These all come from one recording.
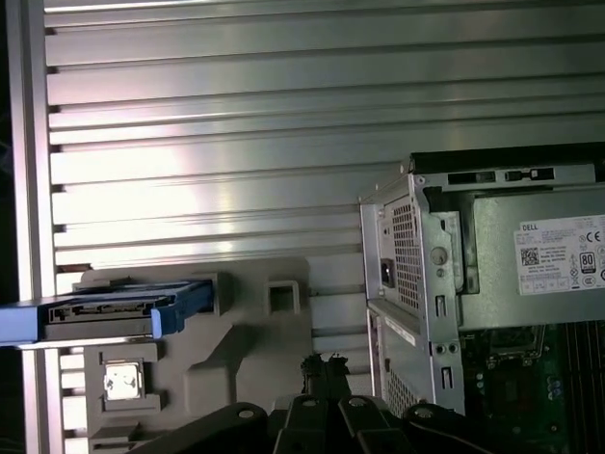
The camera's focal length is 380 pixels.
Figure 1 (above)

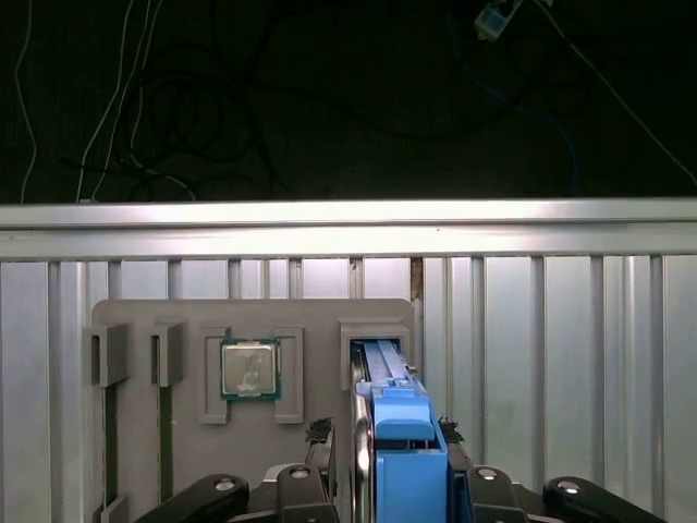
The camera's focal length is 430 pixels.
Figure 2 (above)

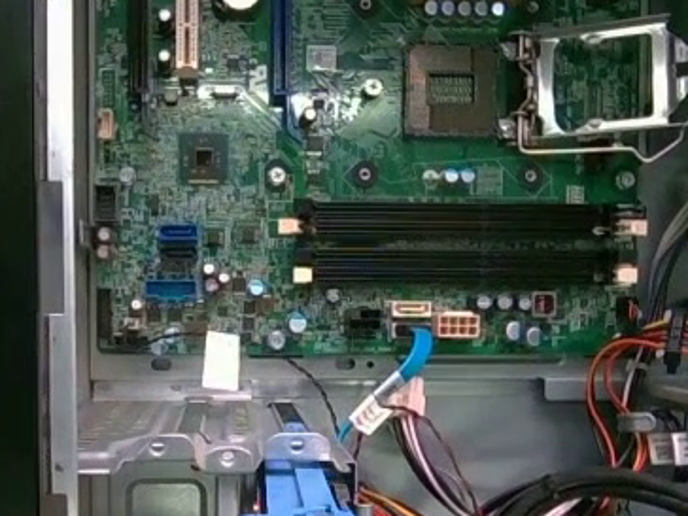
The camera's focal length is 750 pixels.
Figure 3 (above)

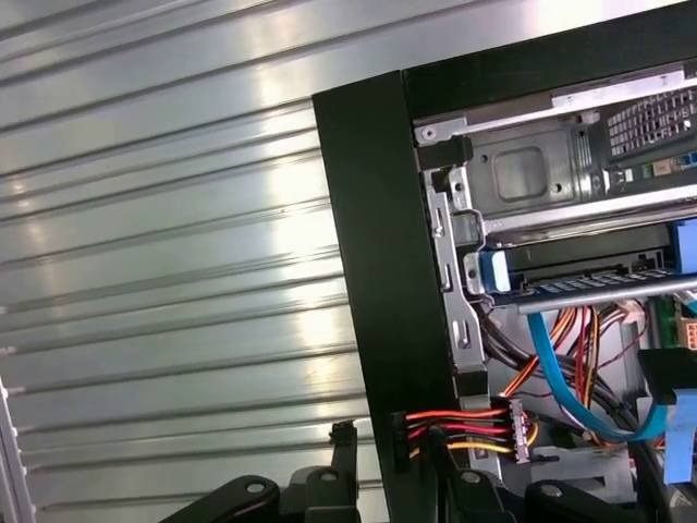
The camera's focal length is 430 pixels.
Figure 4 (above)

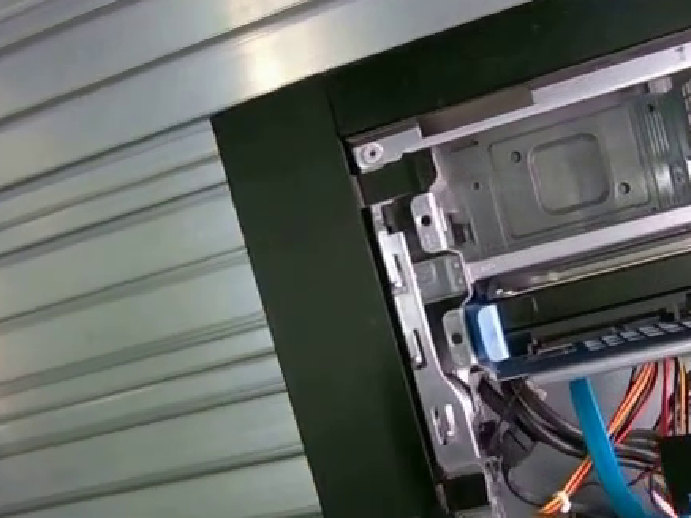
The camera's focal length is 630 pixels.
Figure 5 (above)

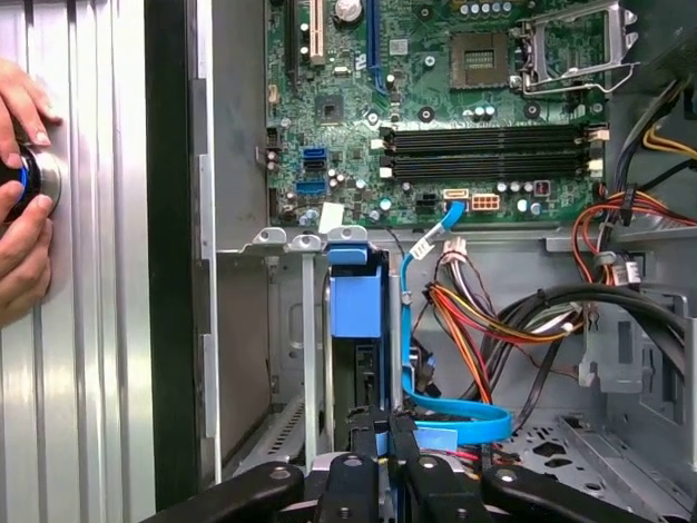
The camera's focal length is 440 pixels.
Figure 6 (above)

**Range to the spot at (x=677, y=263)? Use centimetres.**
I'd say 23.3 centimeters.

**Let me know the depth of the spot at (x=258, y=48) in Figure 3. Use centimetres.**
Estimated at 34.0 centimeters.

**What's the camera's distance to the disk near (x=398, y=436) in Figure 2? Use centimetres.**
The disk near (x=398, y=436) in Figure 2 sits about 12.4 centimeters away.

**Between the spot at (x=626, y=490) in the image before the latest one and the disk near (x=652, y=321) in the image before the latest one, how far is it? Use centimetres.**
6.2 centimeters

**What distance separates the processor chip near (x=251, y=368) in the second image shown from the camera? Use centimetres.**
The processor chip near (x=251, y=368) in the second image shown sits about 26.2 centimeters away.

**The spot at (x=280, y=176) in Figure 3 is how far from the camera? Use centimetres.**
The spot at (x=280, y=176) in Figure 3 sits about 33.5 centimeters away.

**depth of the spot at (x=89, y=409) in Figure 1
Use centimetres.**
Close to 35.3 centimeters.

